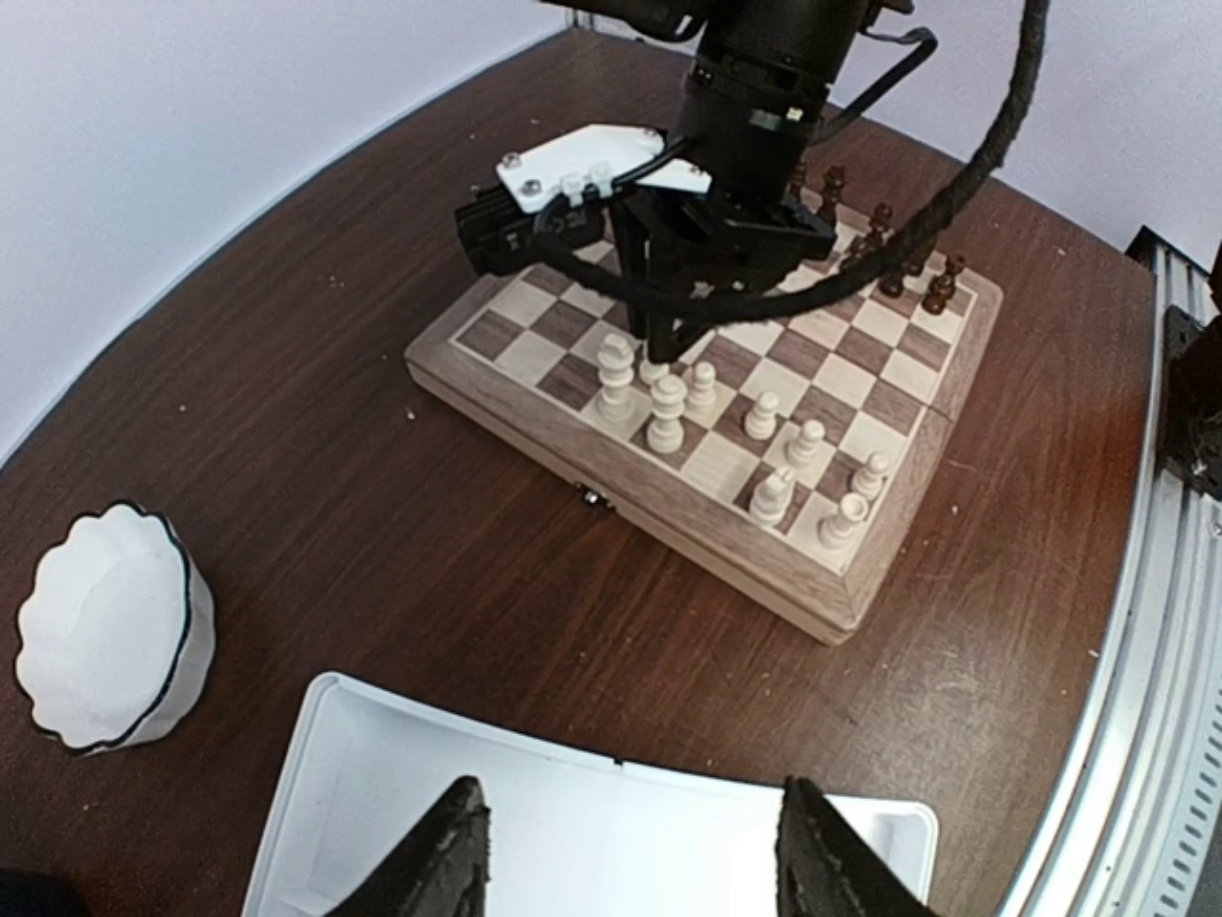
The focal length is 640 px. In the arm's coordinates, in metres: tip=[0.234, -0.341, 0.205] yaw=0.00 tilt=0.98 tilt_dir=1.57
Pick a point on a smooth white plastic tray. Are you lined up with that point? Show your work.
Smooth white plastic tray: pixel (596, 835)
Spot straight below the gripper: (636, 825)
Error right in the picture ~ -0.017 m
Error up in the picture ~ -0.005 m
Picture right, in the arm's axes = (cos(yaw), sin(yaw)) = (cos(0.00), sin(0.00)) = (1.000, 0.000)
Picture up, in the arm's axes = (-sin(yaw), cos(yaw)) = (0.000, 1.000)
Move = error right * picture right + error up * picture up = -0.017 * (1.000, 0.000) + (-0.005) * (0.000, 1.000) = (-0.017, -0.005) m
New position = tip + move = (0.234, -0.341) + (-0.017, -0.005) = (0.217, -0.346) m
Length of the move = sqrt((-0.017)**2 + (-0.005)**2) = 0.018 m
Lined up (within 0.02 m)? 0.018 < 0.02, so yes
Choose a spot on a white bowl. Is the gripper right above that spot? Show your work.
White bowl: pixel (117, 612)
Spot straight below the gripper: (636, 825)
Error right in the picture ~ -0.302 m
Error up in the picture ~ 0.079 m
Picture right, in the arm's axes = (cos(yaw), sin(yaw)) = (cos(0.00), sin(0.00)) = (1.000, 0.000)
Picture up, in the arm's axes = (-sin(yaw), cos(yaw)) = (0.000, 1.000)
Move = error right * picture right + error up * picture up = -0.302 * (1.000, 0.000) + 0.079 * (0.000, 1.000) = (-0.302, 0.079) m
New position = tip + move = (0.234, -0.341) + (-0.302, 0.079) = (-0.068, -0.262) m
Length of the move = sqrt((-0.302)**2 + 0.079**2) = 0.312 m
Lined up (within 0.02 m)? 0.312 >= 0.02, so no
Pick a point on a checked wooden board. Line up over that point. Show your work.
Checked wooden board: pixel (875, 367)
Spot straight below the gripper: (636, 825)
Error right in the picture ~ 0.138 m
Error up in the picture ~ 0.233 m
Picture right, in the arm's axes = (cos(yaw), sin(yaw)) = (cos(0.00), sin(0.00)) = (1.000, 0.000)
Picture up, in the arm's axes = (-sin(yaw), cos(yaw)) = (0.000, 1.000)
Move = error right * picture right + error up * picture up = 0.138 * (1.000, 0.000) + 0.233 * (0.000, 1.000) = (0.138, 0.233) m
New position = tip + move = (0.234, -0.341) + (0.138, 0.233) = (0.372, -0.108) m
Length of the move = sqrt(0.138**2 + 0.233**2) = 0.271 m
Lined up already (within 0.02 m)? 0.271 >= 0.02, so no
